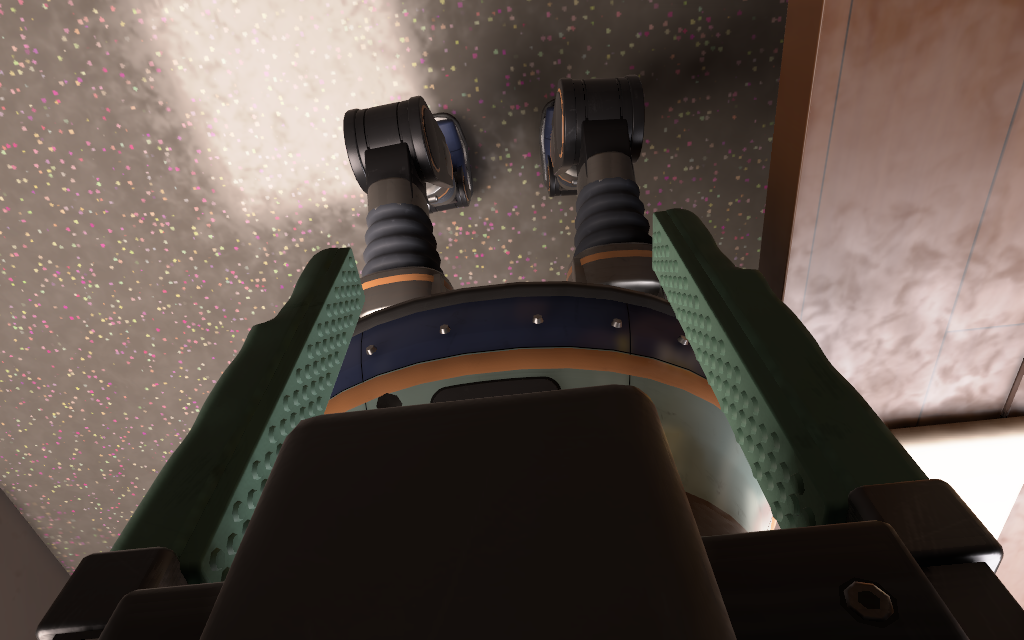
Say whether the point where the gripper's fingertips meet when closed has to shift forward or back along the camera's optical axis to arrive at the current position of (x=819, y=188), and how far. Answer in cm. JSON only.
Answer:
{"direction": "forward", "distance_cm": 32.8}

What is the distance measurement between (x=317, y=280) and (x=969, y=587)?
0.132 metres

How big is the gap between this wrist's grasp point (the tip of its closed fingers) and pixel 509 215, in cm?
118.2

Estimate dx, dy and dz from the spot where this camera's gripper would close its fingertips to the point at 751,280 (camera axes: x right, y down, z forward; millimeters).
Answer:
(51, 9, -43)

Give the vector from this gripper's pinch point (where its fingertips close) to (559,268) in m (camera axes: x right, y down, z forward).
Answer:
(0.112, -0.101, 1.234)

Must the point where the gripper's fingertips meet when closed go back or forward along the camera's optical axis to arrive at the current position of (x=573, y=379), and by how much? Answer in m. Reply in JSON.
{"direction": "forward", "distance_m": 0.173}

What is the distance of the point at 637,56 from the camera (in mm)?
1167

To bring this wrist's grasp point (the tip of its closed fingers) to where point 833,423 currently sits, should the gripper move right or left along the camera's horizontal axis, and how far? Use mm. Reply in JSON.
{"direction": "right", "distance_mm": 48}

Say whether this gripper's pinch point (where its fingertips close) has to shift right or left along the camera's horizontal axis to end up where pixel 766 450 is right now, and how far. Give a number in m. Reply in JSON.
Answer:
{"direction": "right", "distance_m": 0.042}

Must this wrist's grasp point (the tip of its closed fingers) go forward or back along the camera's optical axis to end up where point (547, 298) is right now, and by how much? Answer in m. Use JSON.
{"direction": "forward", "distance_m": 0.214}

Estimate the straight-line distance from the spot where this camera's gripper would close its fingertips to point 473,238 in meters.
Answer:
1.204

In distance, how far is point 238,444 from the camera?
0.100 m

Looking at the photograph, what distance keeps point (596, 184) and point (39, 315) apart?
55.65 inches

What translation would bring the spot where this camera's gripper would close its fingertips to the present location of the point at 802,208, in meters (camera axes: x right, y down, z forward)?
(0.243, -0.075, 0.337)

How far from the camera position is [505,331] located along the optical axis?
0.362 m

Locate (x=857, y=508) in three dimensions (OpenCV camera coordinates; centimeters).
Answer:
(4.3, 2.3, 7.5)

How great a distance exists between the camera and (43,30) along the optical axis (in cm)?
111.9

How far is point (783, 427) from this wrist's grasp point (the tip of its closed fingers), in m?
0.095

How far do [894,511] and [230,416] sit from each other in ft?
0.328

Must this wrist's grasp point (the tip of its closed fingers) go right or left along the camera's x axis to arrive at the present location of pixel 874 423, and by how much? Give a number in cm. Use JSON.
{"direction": "right", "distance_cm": 5.4}
